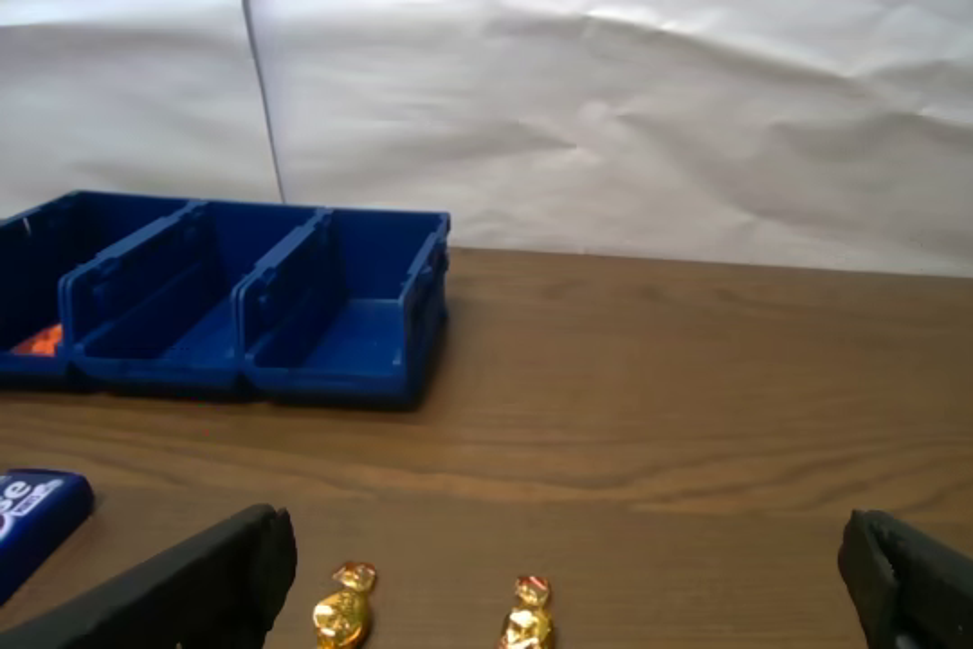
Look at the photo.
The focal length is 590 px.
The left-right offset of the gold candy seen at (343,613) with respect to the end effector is 9.7 cm to the left.
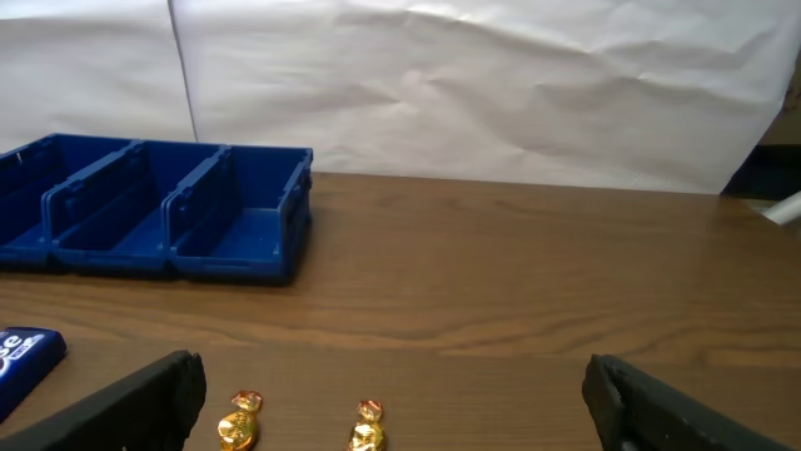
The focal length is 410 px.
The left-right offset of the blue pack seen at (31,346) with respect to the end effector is 24.8 cm to the left.
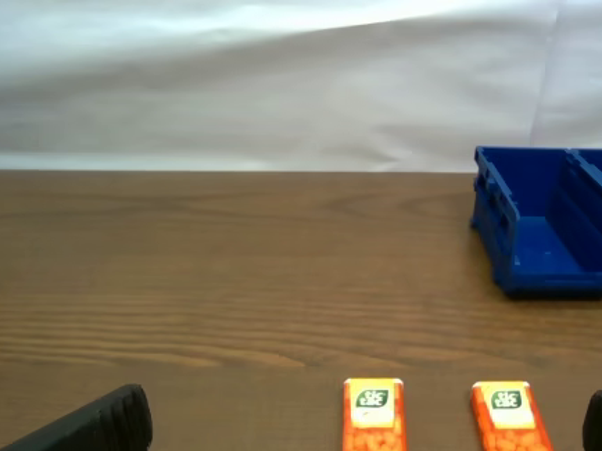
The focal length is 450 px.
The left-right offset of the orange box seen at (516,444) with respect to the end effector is 8.5 cm to the right.
